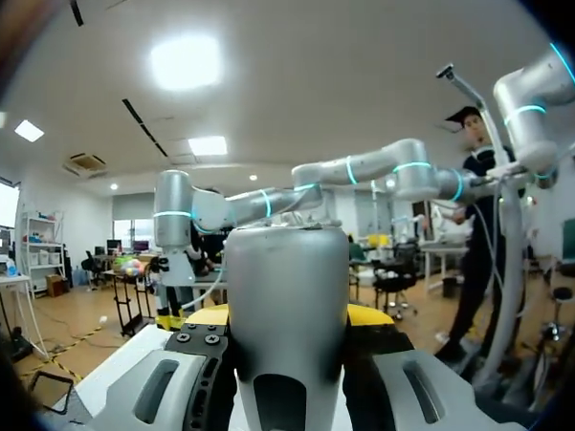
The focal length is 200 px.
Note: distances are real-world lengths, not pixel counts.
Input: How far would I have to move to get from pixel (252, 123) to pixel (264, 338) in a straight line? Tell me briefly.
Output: Around 2.96m.
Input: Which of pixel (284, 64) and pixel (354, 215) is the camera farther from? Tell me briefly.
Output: Pixel (354, 215), by depth.
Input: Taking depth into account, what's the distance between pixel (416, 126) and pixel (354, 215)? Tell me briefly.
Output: The distance is about 2.86m.
